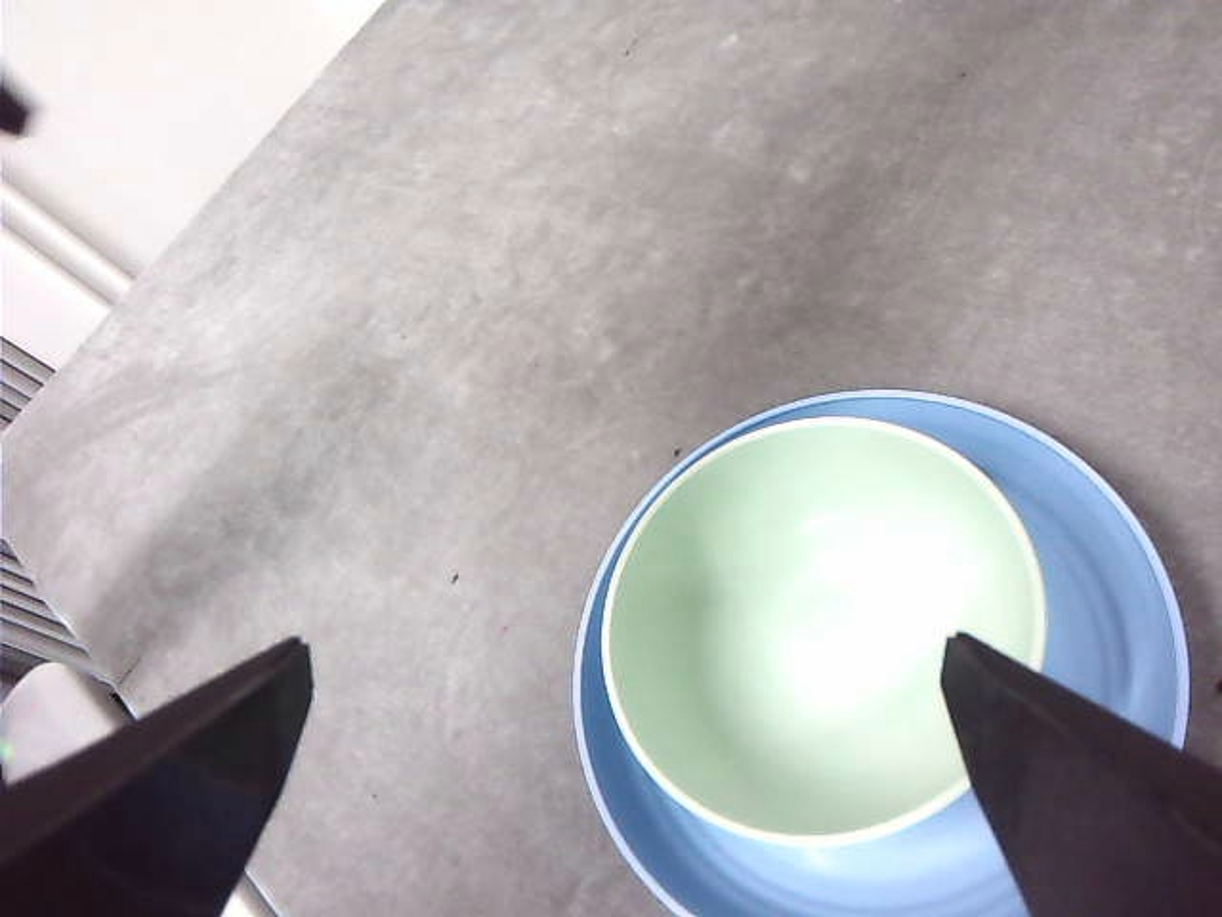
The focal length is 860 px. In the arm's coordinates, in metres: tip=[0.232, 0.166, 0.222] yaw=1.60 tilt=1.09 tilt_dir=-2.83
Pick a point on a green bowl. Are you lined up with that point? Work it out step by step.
Green bowl: at (821, 621)
Where the gripper would land if lowered vertically: (923, 906)
Offset right in the image ≈ -0.016 m
Offset up in the image ≈ 0.095 m
Image right, in the arm's axes = (cos(yaw), sin(yaw)) = (cos(1.60), sin(1.60)) = (-0.029, 1.000)
Image up, in the arm's axes = (-sin(yaw), cos(yaw)) = (-1.000, -0.029)
Move = offset right × image right + offset up × image up = -0.016 × (-0.029, 1.000) + 0.095 × (-1.000, -0.029) = (-0.095, -0.019) m
New position = tip + move = (0.232, 0.166) + (-0.095, -0.019) = (0.137, 0.147) m
Distance to move = √((-0.095)² + (-0.019)²) = 0.097 m
Lined up (within 0.02 m)? 0.097 ≥ 0.02, so no
